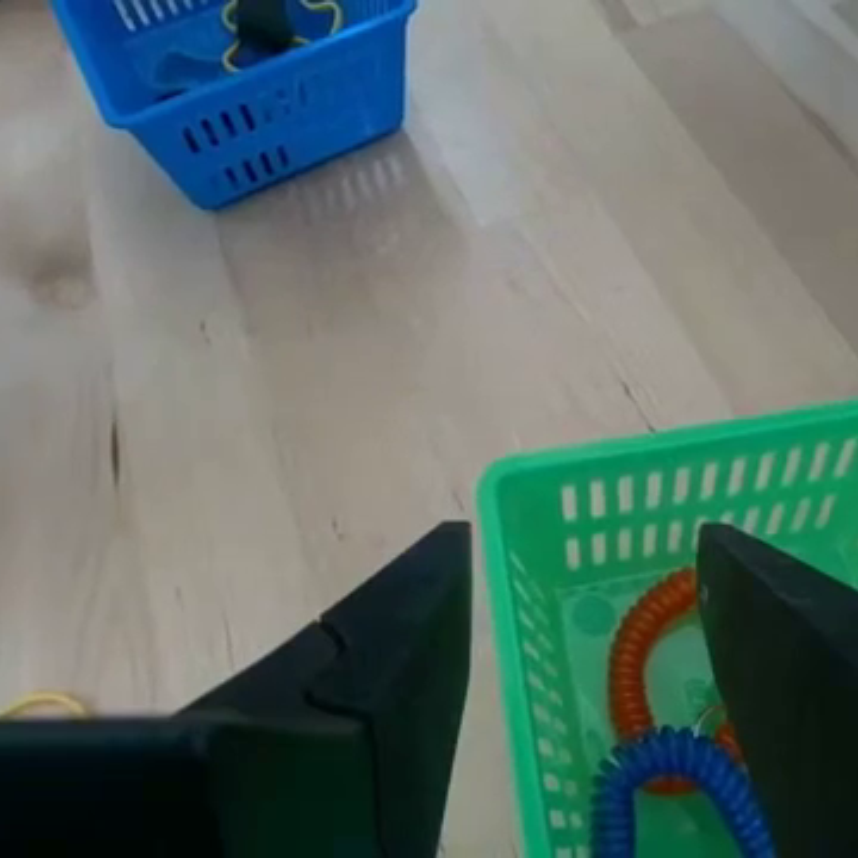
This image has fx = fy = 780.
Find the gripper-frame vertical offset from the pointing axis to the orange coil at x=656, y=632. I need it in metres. Move 0.069 m down.
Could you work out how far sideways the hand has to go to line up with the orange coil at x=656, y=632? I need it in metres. It comes to 0.025 m to the right.
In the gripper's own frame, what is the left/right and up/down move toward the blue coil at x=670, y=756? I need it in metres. The gripper should go 0.023 m to the right and 0.076 m down.
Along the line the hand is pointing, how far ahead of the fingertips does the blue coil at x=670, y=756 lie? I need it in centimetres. 4.1 cm in the pointing direction.
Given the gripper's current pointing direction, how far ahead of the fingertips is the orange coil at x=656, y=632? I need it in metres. 0.078 m forward.
